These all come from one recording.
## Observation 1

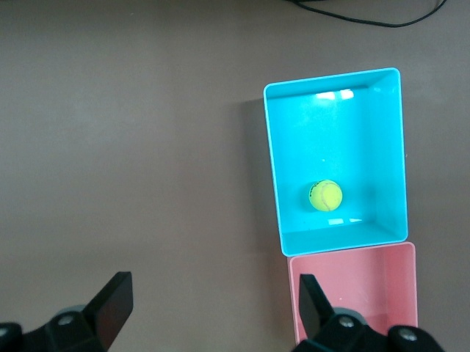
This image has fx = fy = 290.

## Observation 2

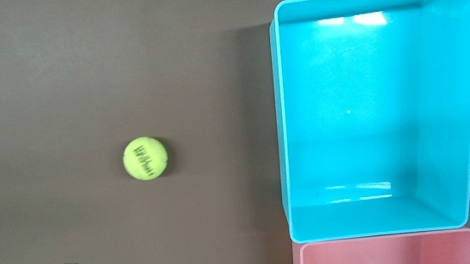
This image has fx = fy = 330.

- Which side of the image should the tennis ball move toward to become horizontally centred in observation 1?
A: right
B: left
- B
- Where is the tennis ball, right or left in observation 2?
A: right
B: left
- B
